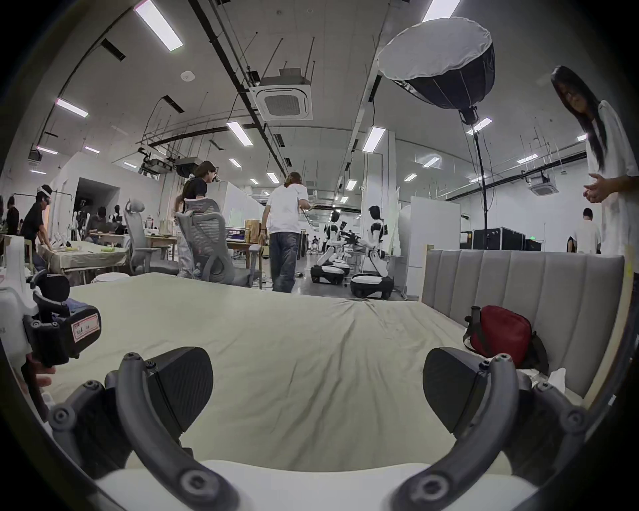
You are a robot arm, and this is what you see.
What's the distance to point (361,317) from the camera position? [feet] 2.7 feet
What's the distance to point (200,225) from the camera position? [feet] 3.3 feet
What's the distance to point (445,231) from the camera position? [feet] 9.1 feet
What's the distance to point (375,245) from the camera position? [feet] 9.6 feet
